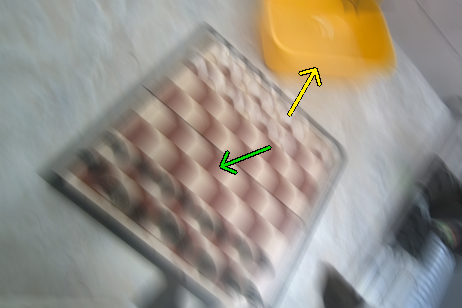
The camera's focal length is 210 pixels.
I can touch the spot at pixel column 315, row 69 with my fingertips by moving 106 mm right, 51 mm up and 306 mm forward.
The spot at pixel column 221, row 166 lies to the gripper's left.
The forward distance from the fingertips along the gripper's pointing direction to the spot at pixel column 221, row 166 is 195 mm.
